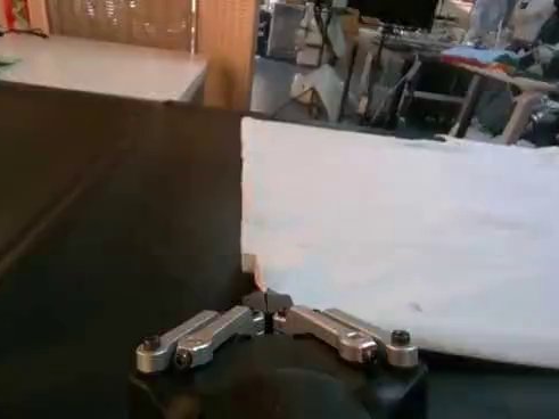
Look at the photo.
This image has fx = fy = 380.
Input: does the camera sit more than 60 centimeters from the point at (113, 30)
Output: yes
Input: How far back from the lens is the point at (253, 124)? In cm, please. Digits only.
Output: 60.8
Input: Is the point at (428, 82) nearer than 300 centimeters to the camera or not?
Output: no
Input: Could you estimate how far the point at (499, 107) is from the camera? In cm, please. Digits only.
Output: 315.9
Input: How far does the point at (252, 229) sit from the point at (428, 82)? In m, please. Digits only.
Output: 4.457
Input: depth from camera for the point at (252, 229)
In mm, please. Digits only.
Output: 347
